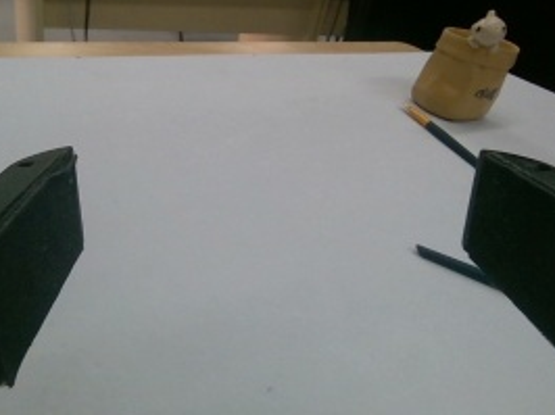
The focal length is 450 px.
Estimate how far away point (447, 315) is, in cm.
22.2
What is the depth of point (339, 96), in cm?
45.1
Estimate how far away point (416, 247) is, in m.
0.26
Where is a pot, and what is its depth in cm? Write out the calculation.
Pixel: (466, 74)
Edges: (434, 48), (503, 82)
Span in the image = sqrt((503 - 434)**2 + (82 - 48)**2) = 77 px
Real span ~ 7.3 cm
Distance = focal length * real span / span in the image = 450 * 7.3 / 77 = 42.7 cm
